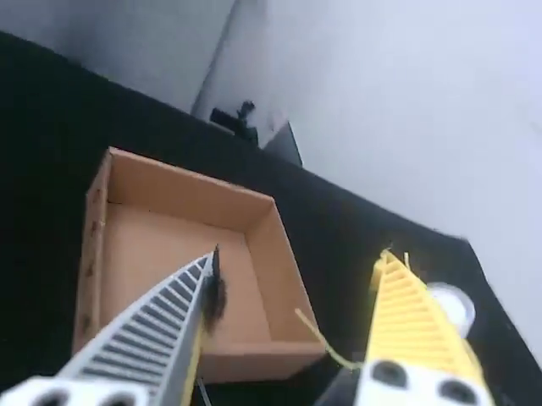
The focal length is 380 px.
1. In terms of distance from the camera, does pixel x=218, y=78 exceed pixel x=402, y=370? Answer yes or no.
Yes.
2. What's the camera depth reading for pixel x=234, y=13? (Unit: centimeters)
55.0 cm.
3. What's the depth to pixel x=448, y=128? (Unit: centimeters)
86.8 cm.
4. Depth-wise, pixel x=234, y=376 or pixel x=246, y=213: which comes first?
Pixel x=234, y=376.
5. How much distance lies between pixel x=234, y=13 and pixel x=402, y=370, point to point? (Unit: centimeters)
56.5 cm.
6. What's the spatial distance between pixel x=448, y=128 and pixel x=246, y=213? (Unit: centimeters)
68.6 cm.
